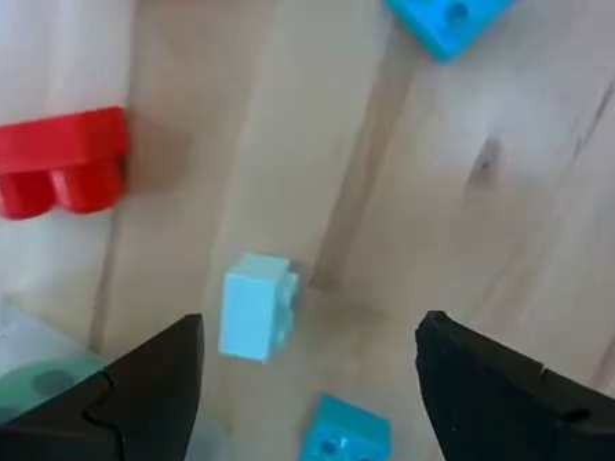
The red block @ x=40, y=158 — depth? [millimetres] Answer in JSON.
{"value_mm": 166}
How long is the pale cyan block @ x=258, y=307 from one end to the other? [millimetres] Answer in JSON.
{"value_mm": 42}
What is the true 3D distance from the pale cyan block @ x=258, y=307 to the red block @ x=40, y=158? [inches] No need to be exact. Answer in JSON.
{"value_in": 4}
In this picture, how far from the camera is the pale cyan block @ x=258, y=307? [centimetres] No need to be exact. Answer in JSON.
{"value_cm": 16}
